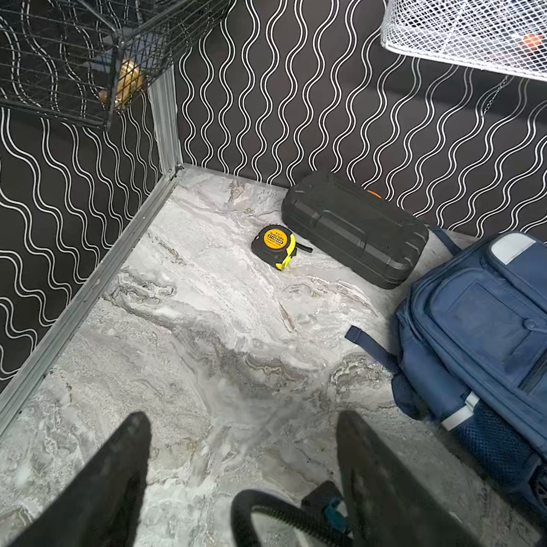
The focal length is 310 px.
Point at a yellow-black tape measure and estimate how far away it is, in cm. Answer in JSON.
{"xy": [274, 245], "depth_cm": 56.2}
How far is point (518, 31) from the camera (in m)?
0.337
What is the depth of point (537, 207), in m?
0.580
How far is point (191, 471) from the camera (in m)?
0.357
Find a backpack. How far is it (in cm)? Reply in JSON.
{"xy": [529, 358], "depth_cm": 37.6}
